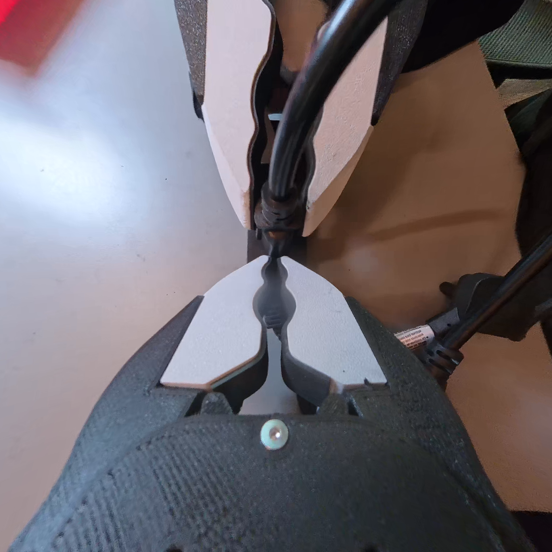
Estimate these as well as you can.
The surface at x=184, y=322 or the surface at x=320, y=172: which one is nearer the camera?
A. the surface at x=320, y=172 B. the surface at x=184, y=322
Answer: B
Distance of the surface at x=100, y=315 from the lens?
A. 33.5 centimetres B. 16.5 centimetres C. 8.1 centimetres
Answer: B
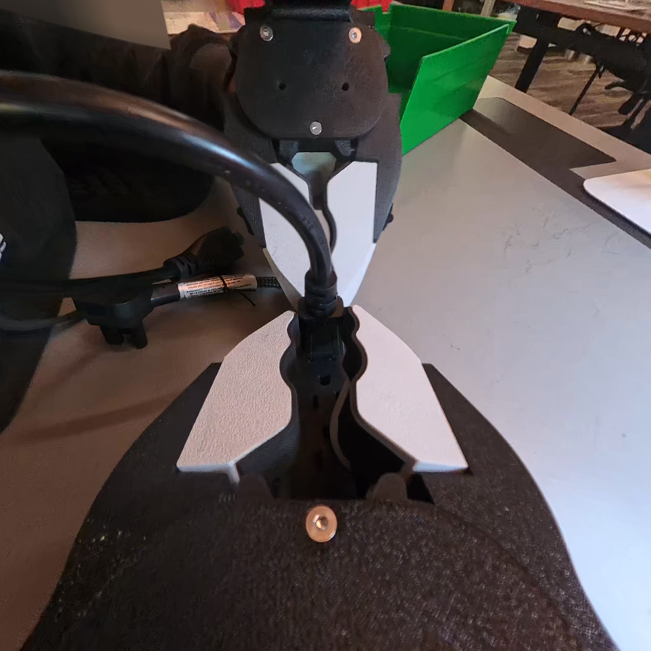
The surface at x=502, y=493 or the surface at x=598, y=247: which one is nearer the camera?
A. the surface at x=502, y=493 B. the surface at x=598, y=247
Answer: A
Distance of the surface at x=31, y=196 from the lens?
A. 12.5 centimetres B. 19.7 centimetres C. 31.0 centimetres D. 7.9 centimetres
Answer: B
